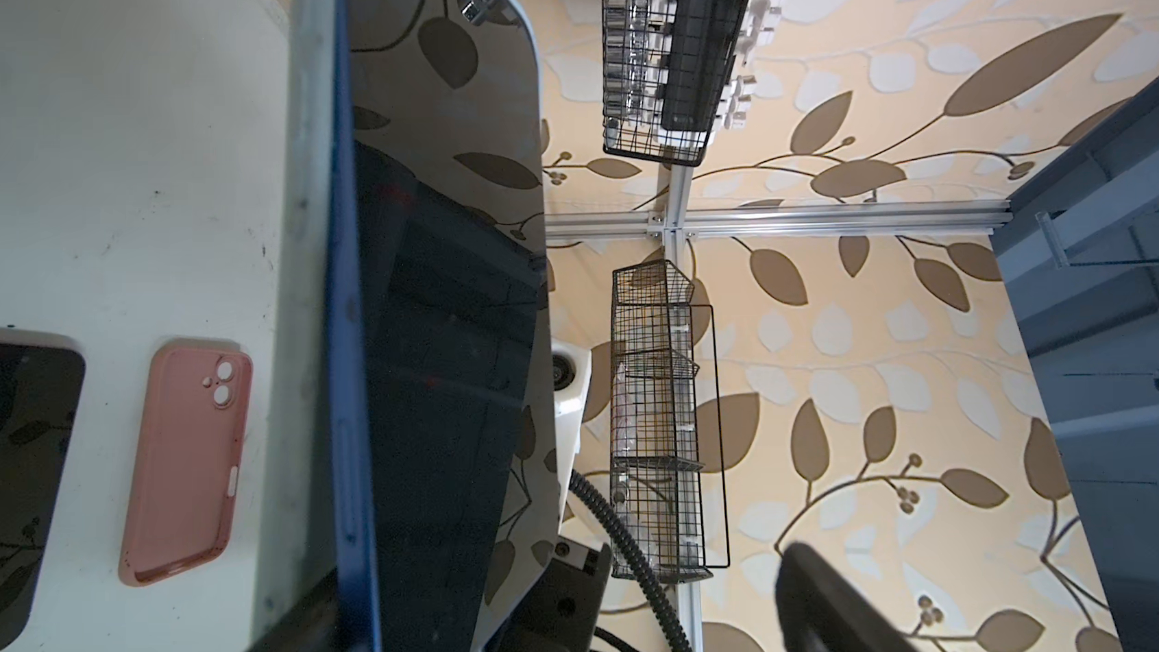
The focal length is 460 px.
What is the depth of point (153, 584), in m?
0.318
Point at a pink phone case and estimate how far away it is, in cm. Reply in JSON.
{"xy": [196, 407], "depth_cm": 34.9}
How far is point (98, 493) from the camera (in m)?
0.287
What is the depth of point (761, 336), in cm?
73.9
